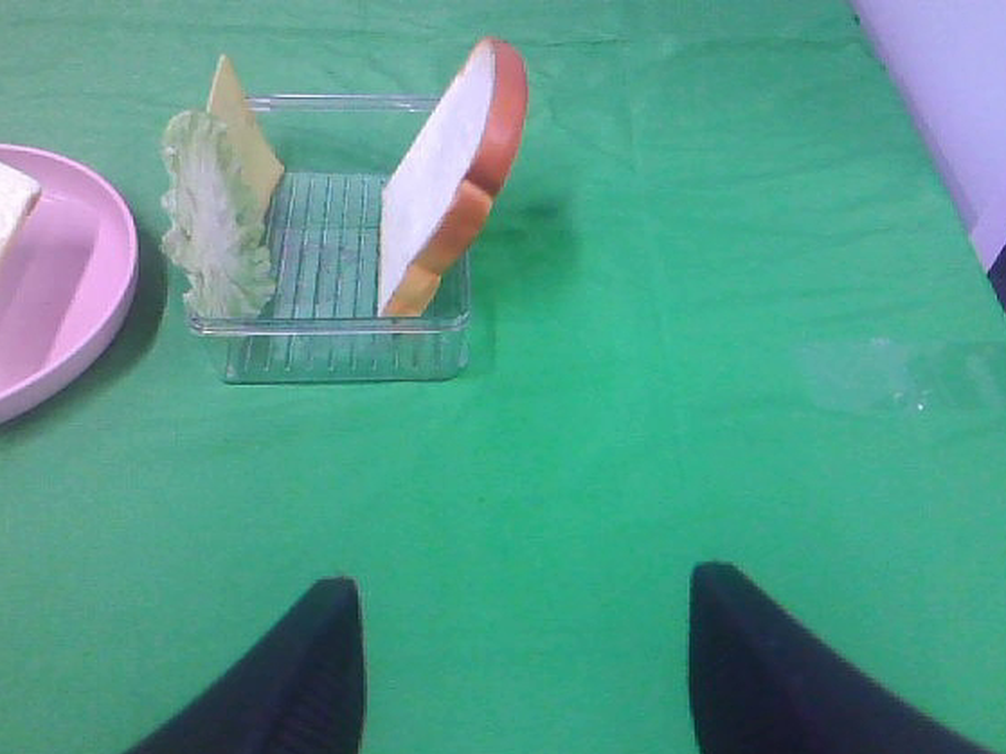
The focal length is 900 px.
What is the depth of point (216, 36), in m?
0.67
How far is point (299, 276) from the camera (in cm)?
50.4
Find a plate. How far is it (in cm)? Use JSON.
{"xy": [56, 305], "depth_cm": 47.1}
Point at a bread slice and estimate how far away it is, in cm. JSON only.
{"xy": [440, 193], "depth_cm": 44.0}
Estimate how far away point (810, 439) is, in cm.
45.1
